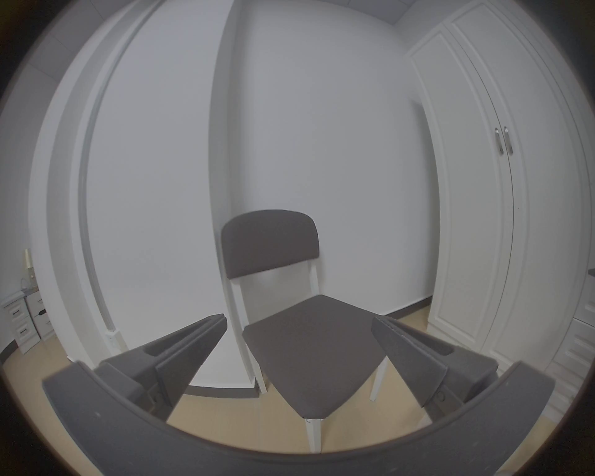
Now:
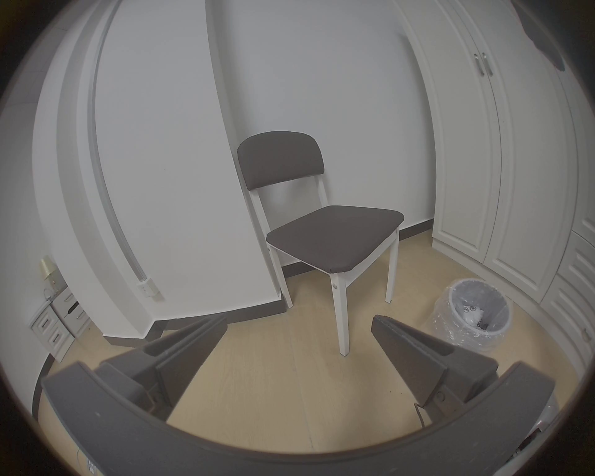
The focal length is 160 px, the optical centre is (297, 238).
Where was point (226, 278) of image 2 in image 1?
hidden
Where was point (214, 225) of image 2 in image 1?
[187, 306]
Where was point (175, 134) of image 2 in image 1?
[158, 197]
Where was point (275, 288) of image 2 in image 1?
[248, 375]
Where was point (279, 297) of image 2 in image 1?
[252, 385]
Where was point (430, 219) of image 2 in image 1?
[428, 298]
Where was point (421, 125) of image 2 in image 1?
[425, 201]
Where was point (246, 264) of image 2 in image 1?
[219, 350]
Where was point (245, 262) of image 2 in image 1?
[217, 348]
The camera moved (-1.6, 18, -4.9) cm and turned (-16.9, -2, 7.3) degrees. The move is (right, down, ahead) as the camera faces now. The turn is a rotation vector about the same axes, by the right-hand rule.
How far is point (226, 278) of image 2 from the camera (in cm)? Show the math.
In image 1: hidden, so can't triangulate
Estimated depth ≈ 65.7 cm
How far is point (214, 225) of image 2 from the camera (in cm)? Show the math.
In image 1: (187, 306)
Lens distortion: too large to triangulate
Estimated depth ≈ 56.7 cm
